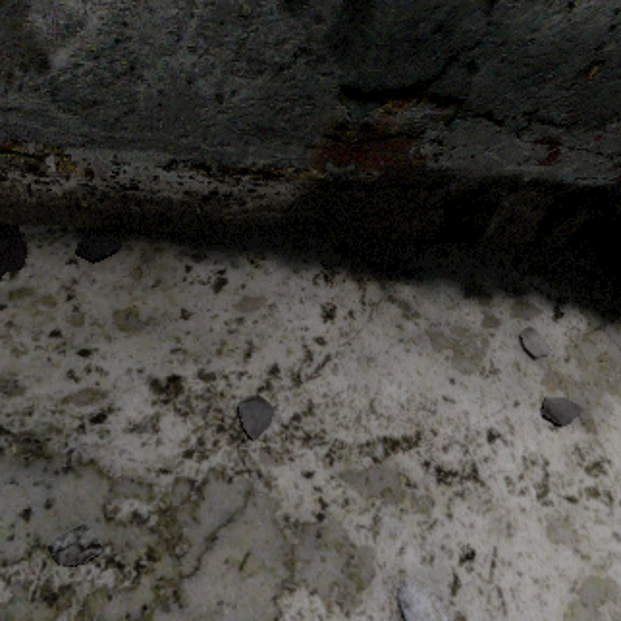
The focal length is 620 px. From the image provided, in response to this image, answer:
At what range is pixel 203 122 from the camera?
8.47ft

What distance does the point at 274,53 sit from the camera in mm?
2412

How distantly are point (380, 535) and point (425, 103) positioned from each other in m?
1.74

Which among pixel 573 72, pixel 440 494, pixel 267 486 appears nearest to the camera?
pixel 267 486

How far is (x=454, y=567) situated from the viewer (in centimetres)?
229

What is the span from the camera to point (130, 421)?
2346mm

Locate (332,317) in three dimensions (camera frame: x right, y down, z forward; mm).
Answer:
(92, 49, 2916)

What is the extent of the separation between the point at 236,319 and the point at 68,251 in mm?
831

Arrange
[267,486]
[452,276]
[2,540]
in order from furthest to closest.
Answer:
[452,276], [267,486], [2,540]

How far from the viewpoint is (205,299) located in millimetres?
2805

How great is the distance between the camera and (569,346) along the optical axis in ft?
10.3

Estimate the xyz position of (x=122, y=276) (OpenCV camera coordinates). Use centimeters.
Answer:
(-86, -14, 278)

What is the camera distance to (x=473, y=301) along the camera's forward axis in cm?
319

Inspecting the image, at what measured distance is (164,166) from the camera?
272 cm

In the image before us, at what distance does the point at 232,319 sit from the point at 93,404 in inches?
28.9

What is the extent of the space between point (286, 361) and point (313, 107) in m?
1.04

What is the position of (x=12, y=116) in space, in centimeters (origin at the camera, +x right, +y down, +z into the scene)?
(-116, -73, 241)

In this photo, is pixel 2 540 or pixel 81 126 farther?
pixel 81 126

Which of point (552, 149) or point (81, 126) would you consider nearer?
point (81, 126)

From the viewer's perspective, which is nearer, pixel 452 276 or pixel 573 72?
pixel 573 72

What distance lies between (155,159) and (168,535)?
1557 mm

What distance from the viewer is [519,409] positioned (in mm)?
2837

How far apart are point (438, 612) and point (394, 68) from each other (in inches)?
80.3
